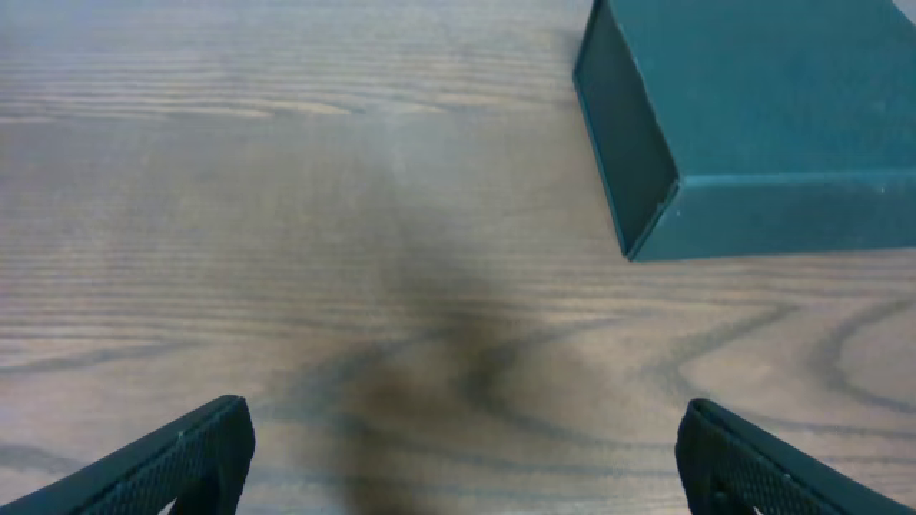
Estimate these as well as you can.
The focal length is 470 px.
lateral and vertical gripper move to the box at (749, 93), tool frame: Right: 16.6 centimeters, up: 4.1 centimeters.
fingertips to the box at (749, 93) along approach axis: 20.9 centimeters.
